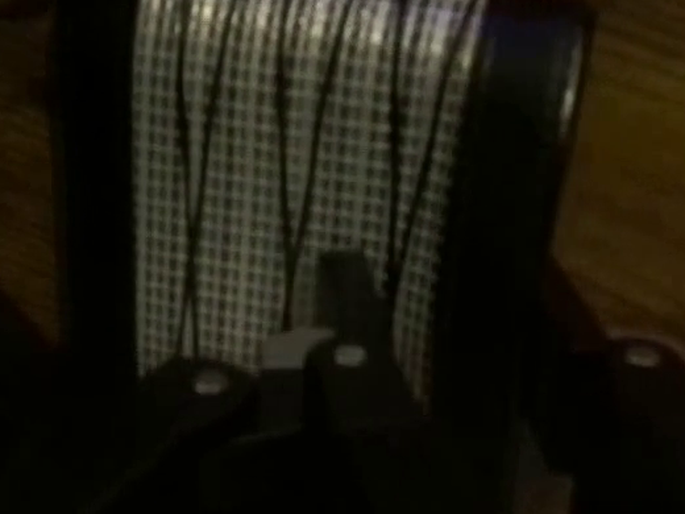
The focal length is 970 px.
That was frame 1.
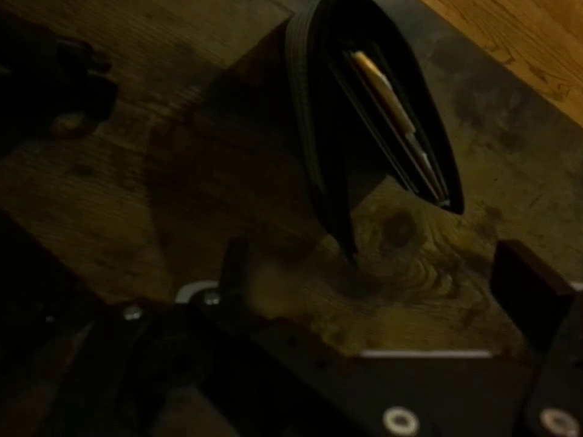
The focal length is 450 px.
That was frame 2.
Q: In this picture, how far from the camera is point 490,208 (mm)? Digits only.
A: 330
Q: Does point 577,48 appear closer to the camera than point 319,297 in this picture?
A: no
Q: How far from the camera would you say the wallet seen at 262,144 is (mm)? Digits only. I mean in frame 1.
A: 155
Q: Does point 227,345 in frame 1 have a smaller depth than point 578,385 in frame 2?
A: no
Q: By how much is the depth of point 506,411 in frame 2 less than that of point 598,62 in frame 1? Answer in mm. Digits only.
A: 95
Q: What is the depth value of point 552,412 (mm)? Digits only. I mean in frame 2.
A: 71
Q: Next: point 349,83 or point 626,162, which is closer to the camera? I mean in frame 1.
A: point 349,83
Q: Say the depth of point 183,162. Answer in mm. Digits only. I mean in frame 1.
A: 158
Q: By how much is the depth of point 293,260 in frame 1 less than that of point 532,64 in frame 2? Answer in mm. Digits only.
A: 1134
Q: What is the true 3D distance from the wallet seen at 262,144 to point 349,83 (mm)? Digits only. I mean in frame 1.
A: 17
